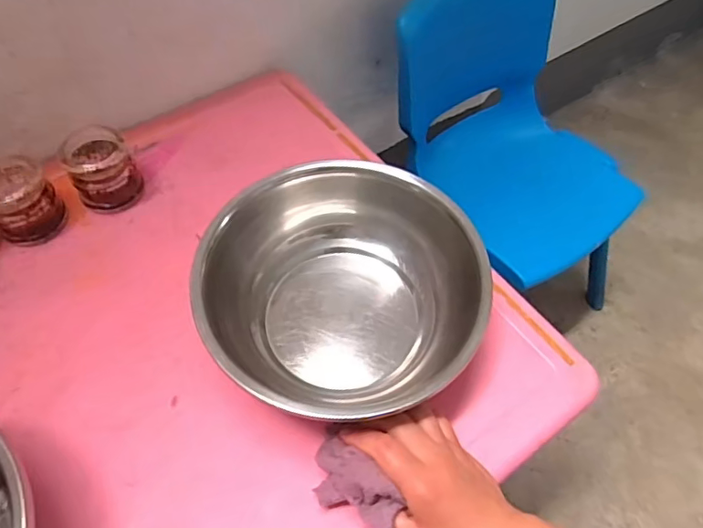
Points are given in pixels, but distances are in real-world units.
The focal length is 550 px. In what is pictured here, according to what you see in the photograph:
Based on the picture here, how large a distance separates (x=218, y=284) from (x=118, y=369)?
0.14 metres

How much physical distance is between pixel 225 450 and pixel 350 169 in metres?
0.28

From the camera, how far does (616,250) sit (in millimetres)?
1246

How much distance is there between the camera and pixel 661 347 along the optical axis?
1.10 m

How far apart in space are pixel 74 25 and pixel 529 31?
0.65m

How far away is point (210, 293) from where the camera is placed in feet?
1.57

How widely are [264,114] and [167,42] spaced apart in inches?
5.52

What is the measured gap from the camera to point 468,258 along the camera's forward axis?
49.1 cm

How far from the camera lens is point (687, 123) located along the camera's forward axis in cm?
142.8

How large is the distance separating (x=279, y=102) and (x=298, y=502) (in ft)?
1.62

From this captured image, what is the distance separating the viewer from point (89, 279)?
576 millimetres

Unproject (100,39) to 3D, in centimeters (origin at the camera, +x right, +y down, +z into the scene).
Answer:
(-27.7, -24.8, 60.6)

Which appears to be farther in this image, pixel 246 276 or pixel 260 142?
pixel 260 142

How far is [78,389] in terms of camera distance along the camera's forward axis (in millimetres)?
508

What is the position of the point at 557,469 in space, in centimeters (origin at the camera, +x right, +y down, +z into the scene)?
(37.5, 37.4, 99.8)

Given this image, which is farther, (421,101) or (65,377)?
(421,101)

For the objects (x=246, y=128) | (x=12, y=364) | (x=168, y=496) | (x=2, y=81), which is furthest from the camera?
(x=246, y=128)

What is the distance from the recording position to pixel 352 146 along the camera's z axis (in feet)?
2.26

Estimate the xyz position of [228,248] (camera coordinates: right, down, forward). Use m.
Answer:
(-0.110, -0.013, 0.490)

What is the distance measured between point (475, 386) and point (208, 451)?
25.3cm

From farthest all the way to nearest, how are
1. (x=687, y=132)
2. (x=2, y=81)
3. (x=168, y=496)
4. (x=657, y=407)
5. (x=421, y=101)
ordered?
(x=687, y=132)
(x=657, y=407)
(x=421, y=101)
(x=2, y=81)
(x=168, y=496)

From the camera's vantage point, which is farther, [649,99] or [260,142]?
[649,99]

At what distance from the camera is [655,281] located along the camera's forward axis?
3.888ft
